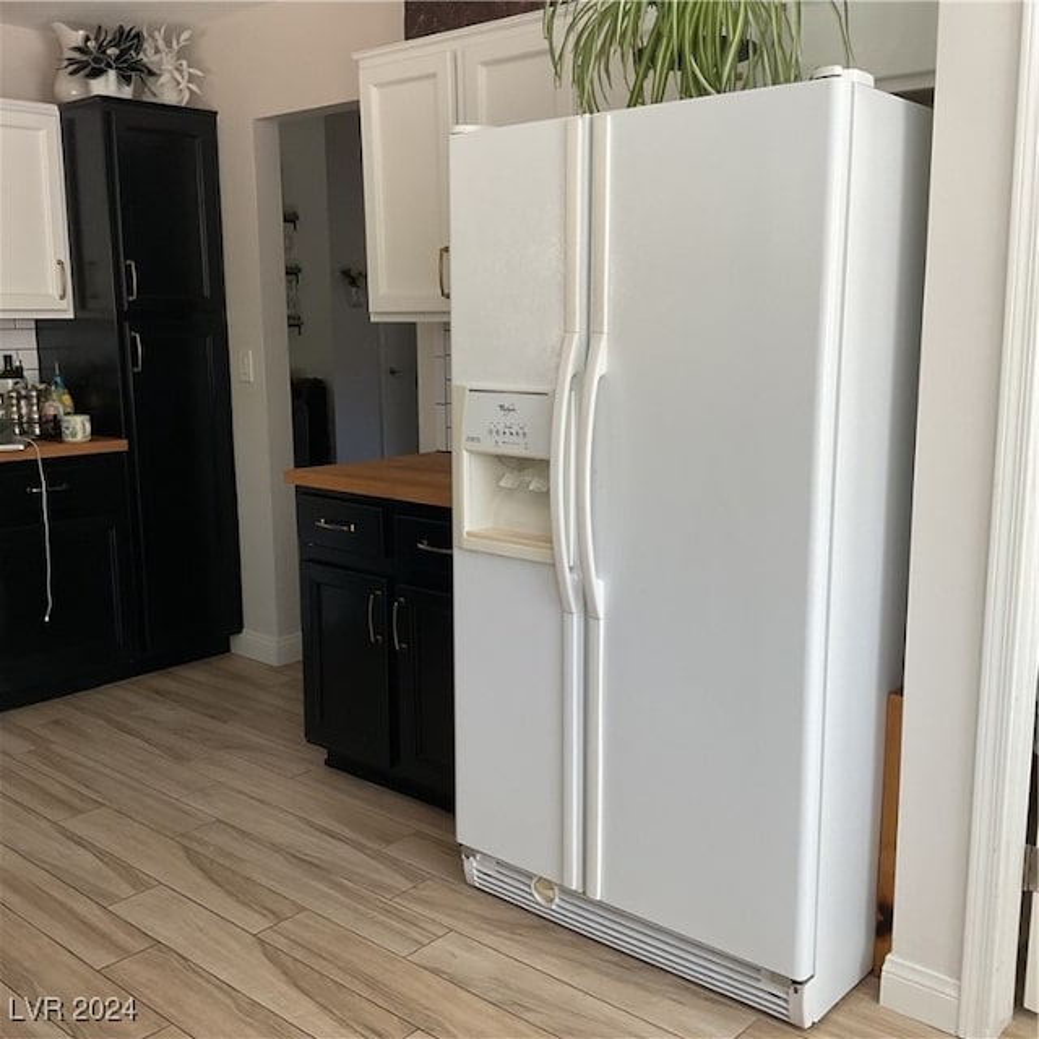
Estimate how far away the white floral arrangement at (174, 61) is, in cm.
419.9
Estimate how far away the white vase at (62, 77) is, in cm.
405.9
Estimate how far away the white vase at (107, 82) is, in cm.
404.7
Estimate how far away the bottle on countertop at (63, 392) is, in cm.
421.1
